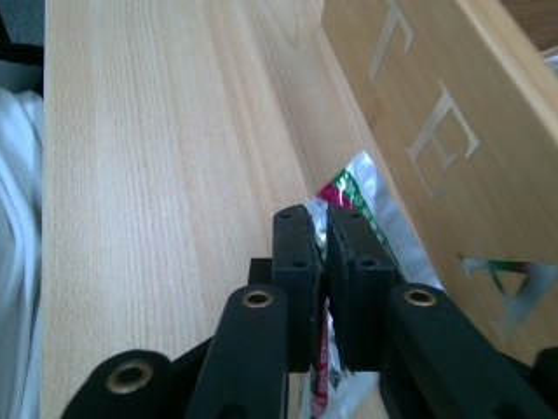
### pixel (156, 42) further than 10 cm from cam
yep

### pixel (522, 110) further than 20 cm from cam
nope

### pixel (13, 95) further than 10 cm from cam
yep

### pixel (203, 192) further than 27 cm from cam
nope

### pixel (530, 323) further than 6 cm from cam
yep

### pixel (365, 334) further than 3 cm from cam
yep

